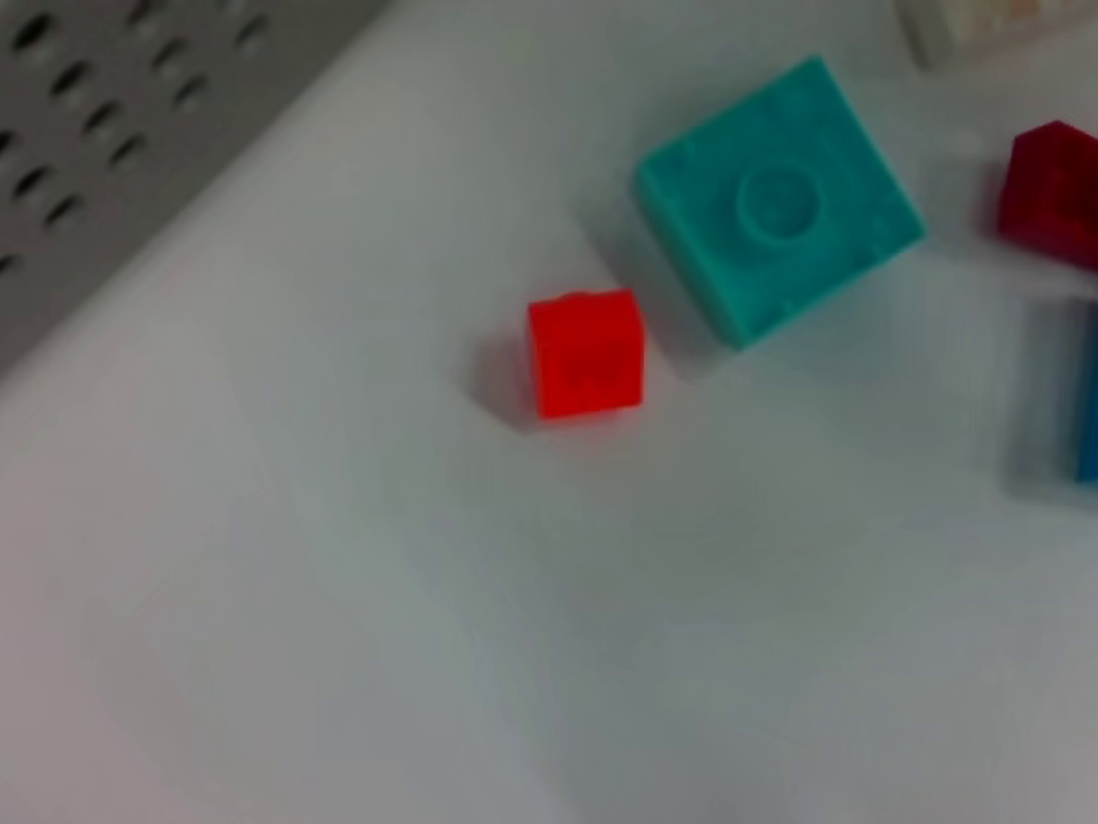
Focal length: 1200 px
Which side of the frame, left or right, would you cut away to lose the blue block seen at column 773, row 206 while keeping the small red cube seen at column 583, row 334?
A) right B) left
A
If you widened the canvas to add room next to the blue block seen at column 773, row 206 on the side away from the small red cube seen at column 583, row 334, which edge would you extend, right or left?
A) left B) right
B
